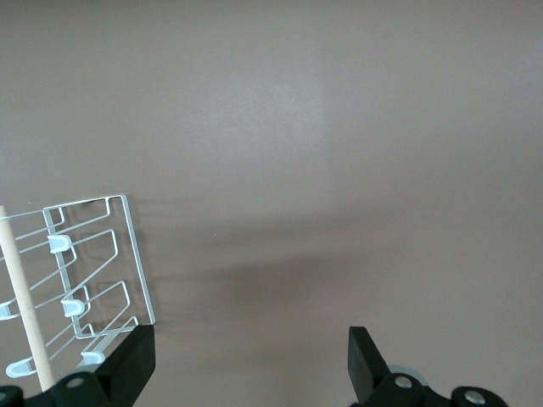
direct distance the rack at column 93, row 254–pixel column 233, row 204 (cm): 25
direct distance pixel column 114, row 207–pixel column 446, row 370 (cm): 63
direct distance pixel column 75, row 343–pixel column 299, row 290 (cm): 39
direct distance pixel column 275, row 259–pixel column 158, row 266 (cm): 19
